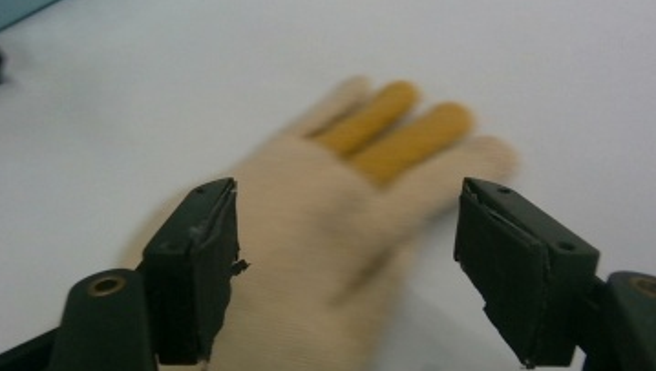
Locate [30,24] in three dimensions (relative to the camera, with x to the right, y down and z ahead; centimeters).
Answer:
(-18.0, -9.7, 23.1)

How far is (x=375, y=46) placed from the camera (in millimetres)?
213

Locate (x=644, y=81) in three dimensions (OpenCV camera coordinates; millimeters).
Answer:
(152, -50, 196)

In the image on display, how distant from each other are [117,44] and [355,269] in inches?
7.45

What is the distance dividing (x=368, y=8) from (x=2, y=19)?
0.709 ft

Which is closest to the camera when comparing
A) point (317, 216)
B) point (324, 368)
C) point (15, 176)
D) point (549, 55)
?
point (324, 368)

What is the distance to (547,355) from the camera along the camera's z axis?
0.074m

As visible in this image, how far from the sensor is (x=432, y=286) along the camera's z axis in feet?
0.468

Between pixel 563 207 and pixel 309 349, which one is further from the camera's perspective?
pixel 563 207

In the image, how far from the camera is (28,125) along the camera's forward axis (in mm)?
192

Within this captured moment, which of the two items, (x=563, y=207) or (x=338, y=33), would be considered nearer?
(x=563, y=207)

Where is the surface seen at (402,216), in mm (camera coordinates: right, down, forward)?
(27, 11, 147)

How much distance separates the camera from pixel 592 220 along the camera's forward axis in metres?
0.157

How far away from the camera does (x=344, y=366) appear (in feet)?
0.405

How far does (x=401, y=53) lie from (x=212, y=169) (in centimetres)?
11.4

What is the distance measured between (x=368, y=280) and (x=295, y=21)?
0.519 feet

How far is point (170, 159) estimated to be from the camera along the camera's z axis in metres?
0.180

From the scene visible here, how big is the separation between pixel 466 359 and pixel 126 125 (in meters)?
0.179

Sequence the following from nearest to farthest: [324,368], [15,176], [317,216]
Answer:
[324,368]
[317,216]
[15,176]

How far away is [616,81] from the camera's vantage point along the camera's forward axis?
0.643 feet

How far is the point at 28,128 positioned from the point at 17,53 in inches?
2.40

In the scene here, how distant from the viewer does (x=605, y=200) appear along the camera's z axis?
16.2cm
